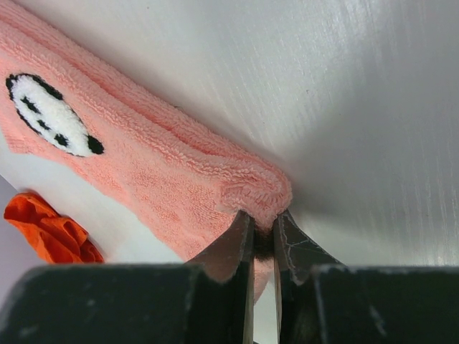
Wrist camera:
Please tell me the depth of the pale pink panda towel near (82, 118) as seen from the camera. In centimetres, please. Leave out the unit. 15.9
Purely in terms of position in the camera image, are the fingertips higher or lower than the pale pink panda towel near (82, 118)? lower
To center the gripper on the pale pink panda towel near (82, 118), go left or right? left
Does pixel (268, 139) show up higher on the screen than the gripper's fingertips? yes
